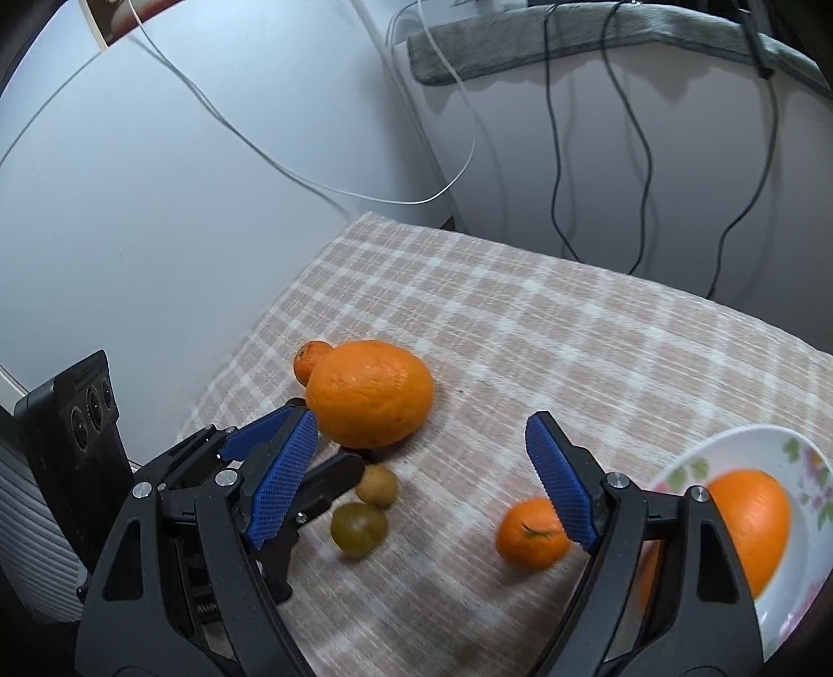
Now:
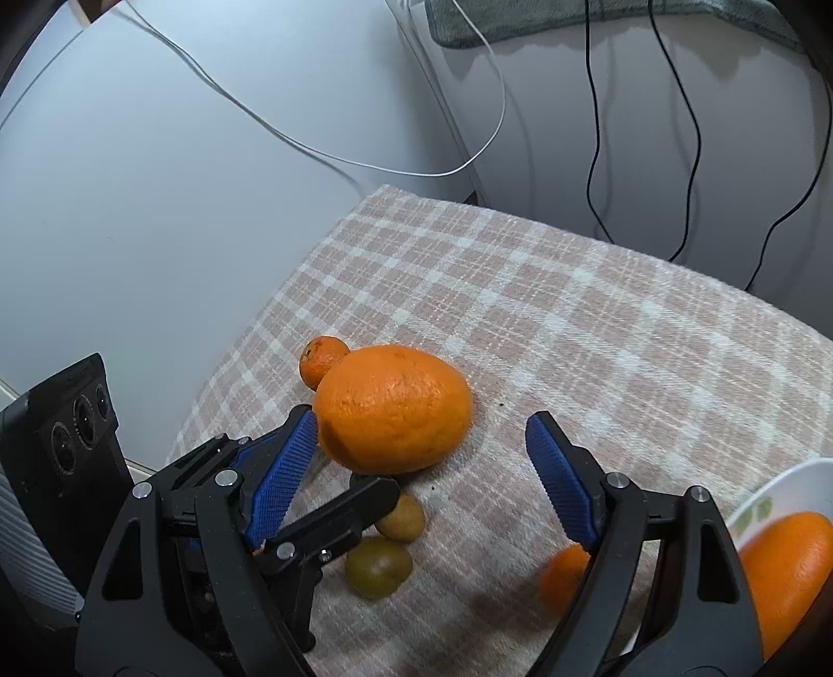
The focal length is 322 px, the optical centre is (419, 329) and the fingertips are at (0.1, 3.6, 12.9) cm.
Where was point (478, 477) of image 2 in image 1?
[442, 451]
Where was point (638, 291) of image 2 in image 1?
[580, 296]
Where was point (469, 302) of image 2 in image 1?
[437, 311]
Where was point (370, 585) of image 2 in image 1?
[350, 540]
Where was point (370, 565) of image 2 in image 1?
[349, 522]
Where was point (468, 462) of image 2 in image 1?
[434, 439]
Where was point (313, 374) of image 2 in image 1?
[305, 371]
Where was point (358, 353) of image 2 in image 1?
[342, 347]
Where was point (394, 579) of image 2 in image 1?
[370, 535]
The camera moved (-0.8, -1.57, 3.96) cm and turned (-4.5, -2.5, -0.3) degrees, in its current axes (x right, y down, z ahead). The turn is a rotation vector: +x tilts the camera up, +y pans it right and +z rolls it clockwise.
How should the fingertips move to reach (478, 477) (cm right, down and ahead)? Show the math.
Match in image 1: (442, 451)
Lens distortion: too large to triangulate
Depth: about 14.7 cm
Right of the camera: about 3.0 cm
Down from the camera: about 7.4 cm
From the fingertips = (right, down, depth) - fingertips = (3.0, 7.4, 14.7) - (0.1, 3.6, 12.9) = (2.9, 3.8, 1.8) cm
If I closed now, would that point be between the fingertips? no
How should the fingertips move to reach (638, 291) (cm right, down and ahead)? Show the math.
Match in image 1: (580, 296)
Lens distortion: too large to triangulate
Depth: about 16.0 cm
Right of the camera: about 13.2 cm
Down from the camera: about -2.3 cm
From the fingertips = (right, down, depth) - fingertips = (13.2, -2.3, 16.0) - (0.1, 3.6, 12.9) = (13.1, -5.9, 3.1) cm
If I closed now, would that point be between the fingertips? no
